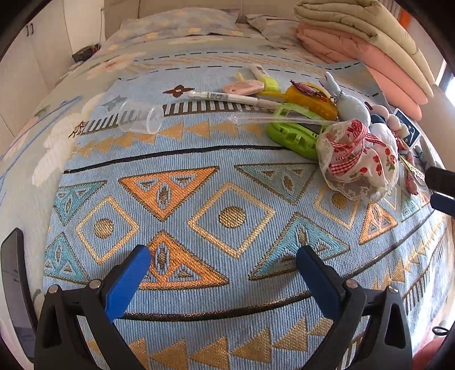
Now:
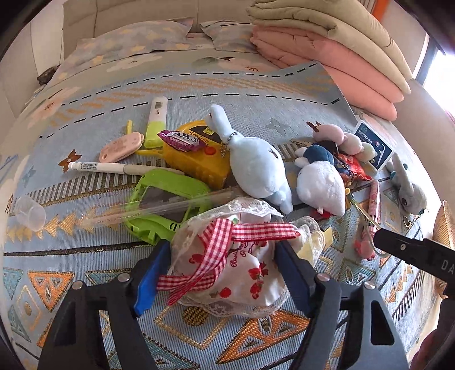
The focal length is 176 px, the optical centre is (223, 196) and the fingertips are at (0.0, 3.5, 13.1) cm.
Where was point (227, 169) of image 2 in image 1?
[336, 111]
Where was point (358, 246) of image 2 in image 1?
[408, 183]
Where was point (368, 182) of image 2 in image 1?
[405, 152]
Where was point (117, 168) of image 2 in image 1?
[248, 100]
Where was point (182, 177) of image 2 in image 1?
[308, 110]
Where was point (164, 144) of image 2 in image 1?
[289, 89]
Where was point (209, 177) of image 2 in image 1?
[325, 114]
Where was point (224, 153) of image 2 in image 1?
[332, 102]
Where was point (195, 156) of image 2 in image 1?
[317, 100]
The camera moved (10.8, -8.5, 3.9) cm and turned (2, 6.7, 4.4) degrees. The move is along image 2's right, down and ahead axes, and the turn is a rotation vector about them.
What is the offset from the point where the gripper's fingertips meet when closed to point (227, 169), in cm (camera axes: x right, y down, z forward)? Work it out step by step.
Same point in image 1: (336, 111)
Lens distortion: too large to triangulate
Depth ≈ 14.4 cm
Right of the camera = (x - centre x) · depth / focal length = (227 - 223) · 14.4 / 176 = 0.3 cm
Down from the camera = (y - centre y) · depth / focal length = (169 - 196) · 14.4 / 176 = -2.2 cm
From the fingertips = (right, down, depth) - fingertips = (0.3, -2.2, 14.4) - (0.0, 3.5, 13.1) = (0.3, -5.7, 1.3) cm
Between the fingers? no
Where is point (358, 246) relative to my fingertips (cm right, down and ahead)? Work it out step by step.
Same point in image 1: (408, 183)
Lens distortion: too large to triangulate
Depth ≈ 13.8 cm
Right of the camera ≈ 14.2 cm
Down from the camera ≈ 5.2 cm
From the fingertips = (right, down, depth) - fingertips = (14.2, 5.2, 13.8) - (0.0, 3.5, 13.1) = (14.2, 1.7, 0.7) cm
Between the fingers? no
